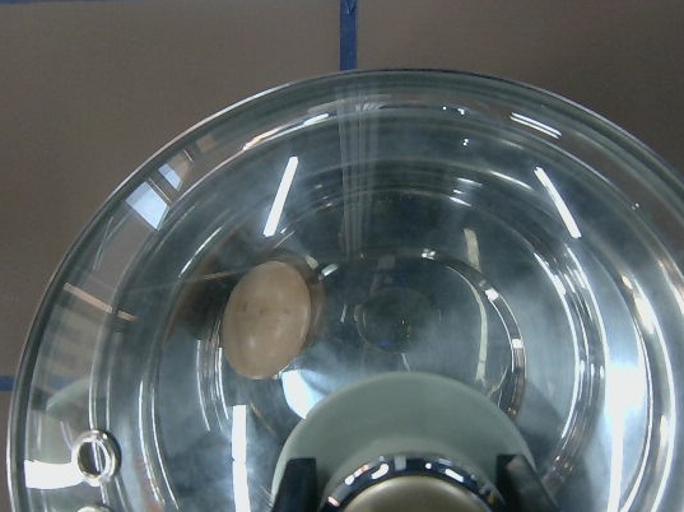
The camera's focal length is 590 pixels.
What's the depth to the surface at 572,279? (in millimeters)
245 millimeters

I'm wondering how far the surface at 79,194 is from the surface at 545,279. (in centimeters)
27.6 centimeters

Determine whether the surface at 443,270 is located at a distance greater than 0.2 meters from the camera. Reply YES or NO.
YES

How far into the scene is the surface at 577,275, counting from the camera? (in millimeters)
242 millimeters

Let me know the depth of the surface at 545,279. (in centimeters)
25.6 centimeters

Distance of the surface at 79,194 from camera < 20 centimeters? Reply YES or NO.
NO

